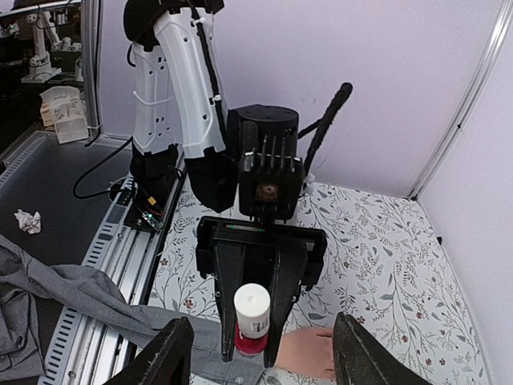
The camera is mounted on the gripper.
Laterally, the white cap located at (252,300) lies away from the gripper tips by 0.3 cm to the left.
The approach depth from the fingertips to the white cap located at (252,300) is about 1.3 cm.
